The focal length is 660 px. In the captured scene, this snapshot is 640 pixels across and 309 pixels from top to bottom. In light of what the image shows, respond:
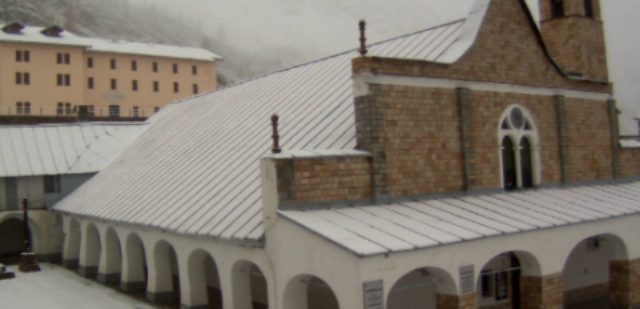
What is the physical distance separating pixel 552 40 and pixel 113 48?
1754 inches

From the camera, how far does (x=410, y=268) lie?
12.6 metres

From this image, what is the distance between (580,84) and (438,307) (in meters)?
10.2

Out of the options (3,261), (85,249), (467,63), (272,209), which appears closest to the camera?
(272,209)

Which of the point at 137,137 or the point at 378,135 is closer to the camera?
the point at 378,135

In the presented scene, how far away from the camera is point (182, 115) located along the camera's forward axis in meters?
29.6

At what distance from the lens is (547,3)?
23244mm

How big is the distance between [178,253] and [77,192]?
40.4 feet

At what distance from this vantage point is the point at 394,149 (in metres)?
15.4

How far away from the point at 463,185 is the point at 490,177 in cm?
110

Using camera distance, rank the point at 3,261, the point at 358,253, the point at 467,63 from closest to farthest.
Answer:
the point at 358,253 → the point at 467,63 → the point at 3,261

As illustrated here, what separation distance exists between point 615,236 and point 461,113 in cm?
521

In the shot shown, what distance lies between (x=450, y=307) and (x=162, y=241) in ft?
30.1

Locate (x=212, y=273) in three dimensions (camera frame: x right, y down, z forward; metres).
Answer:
(-3.56, 3.94, 22.04)

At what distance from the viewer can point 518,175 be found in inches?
721

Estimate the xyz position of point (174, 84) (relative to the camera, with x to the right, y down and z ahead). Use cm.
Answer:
(-1357, -654, 6244)

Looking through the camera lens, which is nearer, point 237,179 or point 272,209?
point 272,209

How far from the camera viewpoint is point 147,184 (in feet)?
75.3

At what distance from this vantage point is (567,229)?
51.6ft

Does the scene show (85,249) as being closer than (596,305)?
No

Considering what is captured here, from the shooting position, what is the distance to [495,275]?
18.1 m

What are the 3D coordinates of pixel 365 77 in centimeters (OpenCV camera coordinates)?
(102, -173, 1502)

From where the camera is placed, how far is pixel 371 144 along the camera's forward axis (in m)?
15.0
